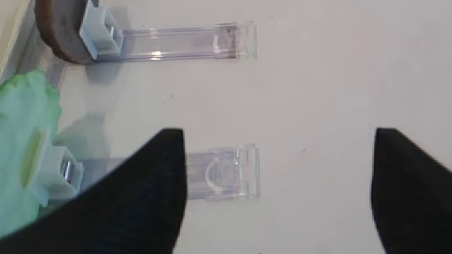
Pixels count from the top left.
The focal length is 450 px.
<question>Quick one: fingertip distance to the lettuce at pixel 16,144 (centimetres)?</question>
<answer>21.5</answer>
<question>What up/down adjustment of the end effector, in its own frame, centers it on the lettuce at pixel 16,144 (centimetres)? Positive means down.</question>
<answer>7.4</answer>
